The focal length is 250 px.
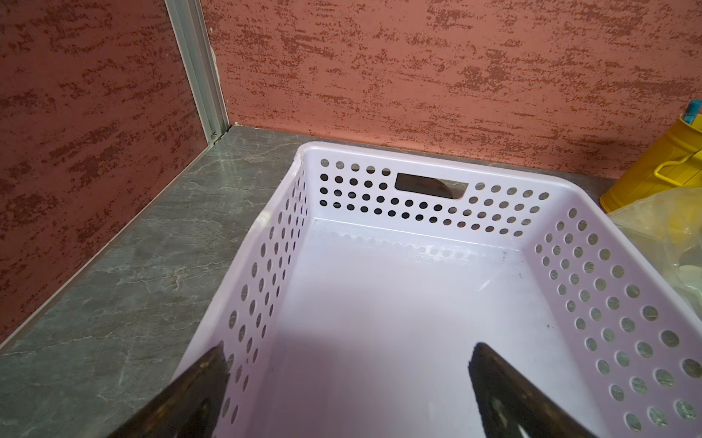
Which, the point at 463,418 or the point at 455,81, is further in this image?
the point at 455,81

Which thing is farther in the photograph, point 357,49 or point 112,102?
point 357,49

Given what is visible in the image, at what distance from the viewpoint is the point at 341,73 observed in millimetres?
381

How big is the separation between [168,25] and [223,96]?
10.9cm

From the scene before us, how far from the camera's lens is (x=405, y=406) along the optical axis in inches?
6.35

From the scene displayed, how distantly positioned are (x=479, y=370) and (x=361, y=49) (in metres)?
0.391

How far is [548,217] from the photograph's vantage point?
226 millimetres

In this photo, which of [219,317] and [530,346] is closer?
[219,317]

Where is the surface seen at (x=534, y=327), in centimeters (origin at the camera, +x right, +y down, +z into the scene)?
(15.7, 8.7, 20.8)

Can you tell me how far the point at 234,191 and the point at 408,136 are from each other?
29.4cm

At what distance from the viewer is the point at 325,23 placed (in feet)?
1.130

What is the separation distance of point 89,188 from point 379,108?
15.09 inches

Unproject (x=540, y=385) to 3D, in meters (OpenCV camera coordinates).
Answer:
(0.139, 0.114, 0.178)

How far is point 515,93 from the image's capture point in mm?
369

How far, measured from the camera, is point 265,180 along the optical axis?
0.321m

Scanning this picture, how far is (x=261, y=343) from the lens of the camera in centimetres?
16.2

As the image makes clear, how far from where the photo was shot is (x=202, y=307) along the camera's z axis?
0.196 meters
